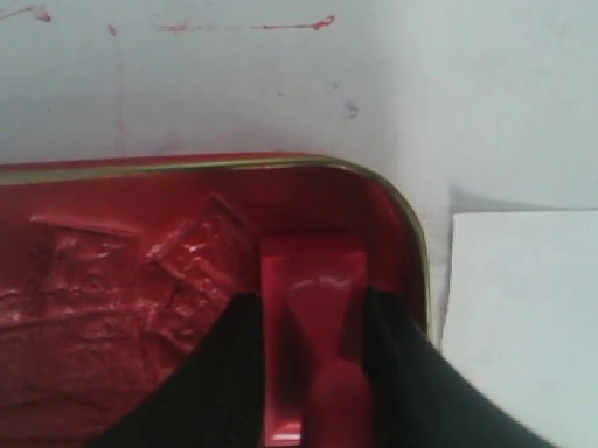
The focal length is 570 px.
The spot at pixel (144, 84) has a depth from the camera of 132 mm.
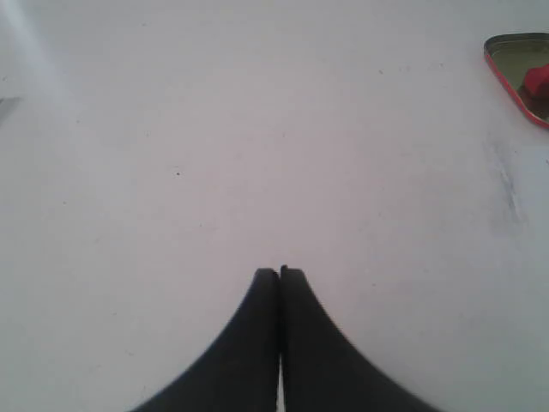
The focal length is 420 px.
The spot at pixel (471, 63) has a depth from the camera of 391 mm.
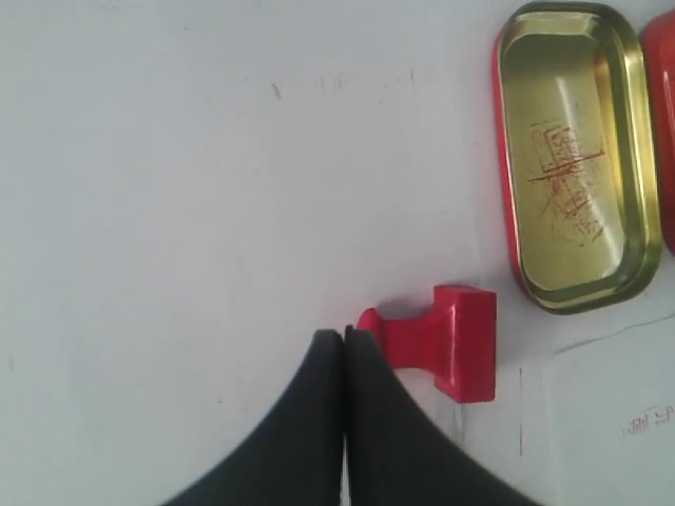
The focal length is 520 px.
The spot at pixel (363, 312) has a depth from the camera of 202 mm.
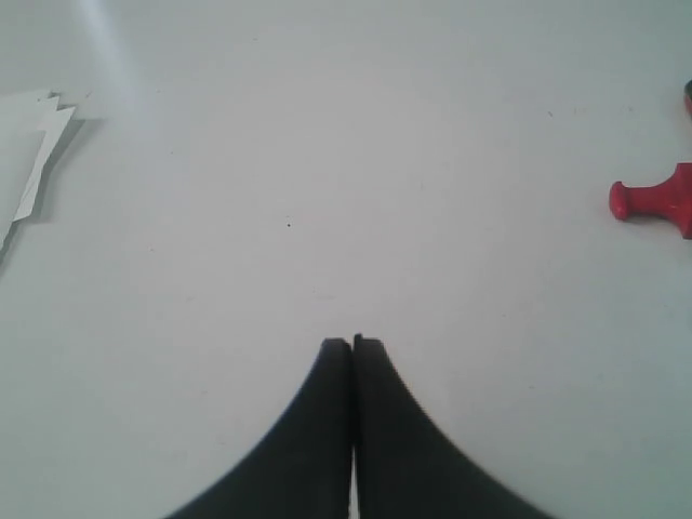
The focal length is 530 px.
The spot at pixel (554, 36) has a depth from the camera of 476 mm.
